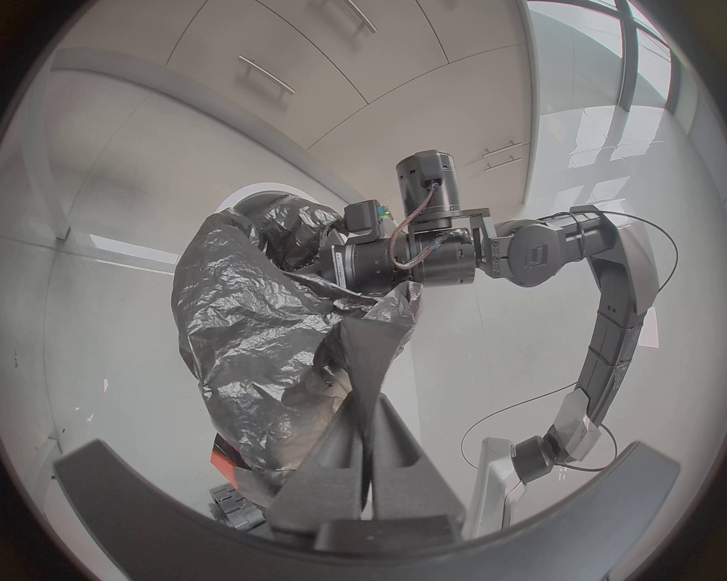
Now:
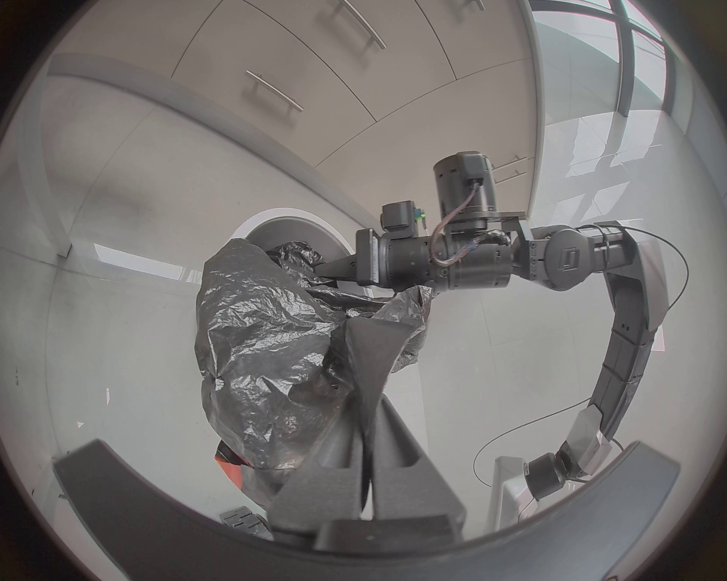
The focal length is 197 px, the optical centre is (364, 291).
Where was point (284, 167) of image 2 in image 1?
[277, 149]
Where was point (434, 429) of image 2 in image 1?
[425, 412]
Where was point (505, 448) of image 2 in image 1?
[492, 430]
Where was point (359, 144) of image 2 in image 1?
[351, 126]
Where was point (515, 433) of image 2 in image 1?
[505, 418]
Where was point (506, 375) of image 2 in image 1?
[496, 359]
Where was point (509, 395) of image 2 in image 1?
[498, 380]
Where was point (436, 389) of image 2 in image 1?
[427, 372]
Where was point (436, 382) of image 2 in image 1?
[427, 365]
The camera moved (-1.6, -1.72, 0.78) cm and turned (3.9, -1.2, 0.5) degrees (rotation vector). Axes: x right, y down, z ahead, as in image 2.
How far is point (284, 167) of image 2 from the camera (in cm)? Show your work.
Same point in image 1: (277, 149)
Lens distortion: too large to triangulate
Depth by eye ~ 55.2 cm
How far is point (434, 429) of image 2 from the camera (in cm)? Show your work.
Same point in image 1: (425, 412)
Lens distortion: too large to triangulate
Depth by eye ~ 85.7 cm
